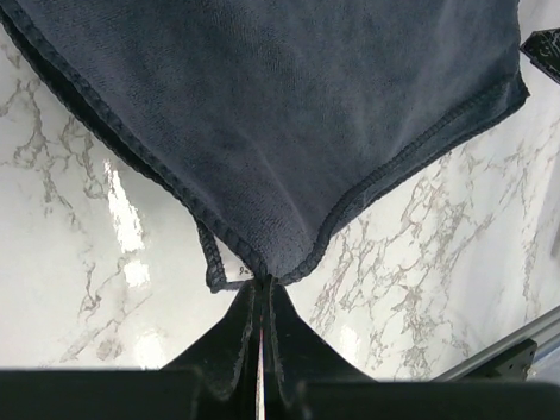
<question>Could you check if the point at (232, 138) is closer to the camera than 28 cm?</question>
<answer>yes</answer>
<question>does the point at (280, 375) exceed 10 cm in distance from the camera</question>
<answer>no</answer>
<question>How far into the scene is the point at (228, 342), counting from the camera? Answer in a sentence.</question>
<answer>The depth of the point at (228, 342) is 9.1 cm.</answer>
